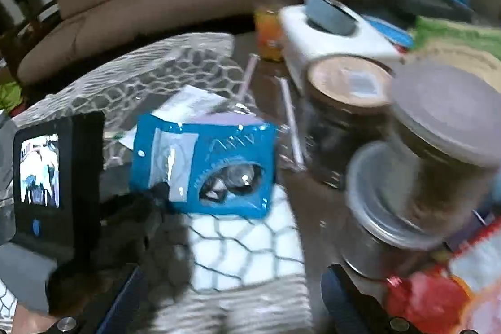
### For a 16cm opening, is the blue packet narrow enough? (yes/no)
Yes.

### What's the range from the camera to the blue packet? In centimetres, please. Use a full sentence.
Relative to the camera, the blue packet sits at a depth of 26.6cm.

